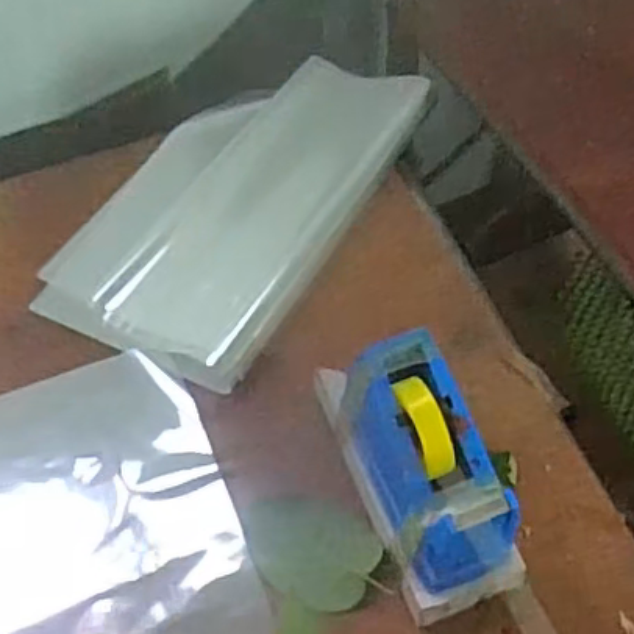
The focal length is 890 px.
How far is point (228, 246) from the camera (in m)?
0.69
